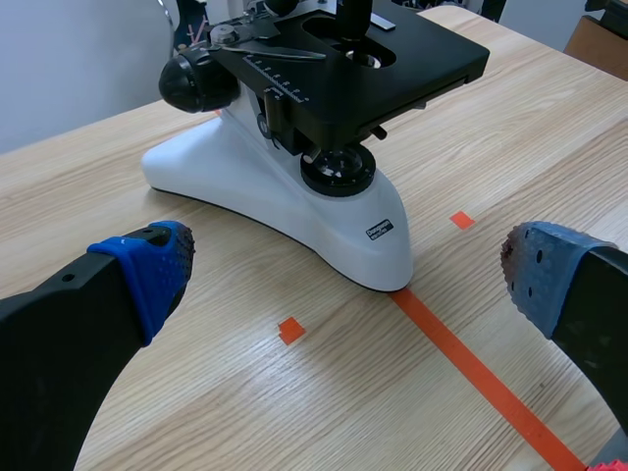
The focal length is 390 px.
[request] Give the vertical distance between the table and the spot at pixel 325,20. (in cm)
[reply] Its height is 18.7 cm.
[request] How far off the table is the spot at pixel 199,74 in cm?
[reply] Its height is 14.7 cm.
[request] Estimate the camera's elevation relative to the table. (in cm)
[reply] It's 30.6 cm up.
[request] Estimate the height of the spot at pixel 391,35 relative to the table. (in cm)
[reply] It's 18.9 cm up.
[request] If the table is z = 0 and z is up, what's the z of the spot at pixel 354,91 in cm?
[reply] It's 18.5 cm up.
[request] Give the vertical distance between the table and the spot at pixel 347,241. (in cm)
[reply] It's 5.6 cm up.
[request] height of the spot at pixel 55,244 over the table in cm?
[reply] It's 0.0 cm up.
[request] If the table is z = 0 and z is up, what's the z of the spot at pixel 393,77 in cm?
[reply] Its height is 18.6 cm.
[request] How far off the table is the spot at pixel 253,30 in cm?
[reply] It's 18.9 cm up.
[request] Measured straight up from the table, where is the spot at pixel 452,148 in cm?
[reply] Its height is 0.0 cm.
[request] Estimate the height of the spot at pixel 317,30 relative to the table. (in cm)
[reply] It's 18.2 cm up.
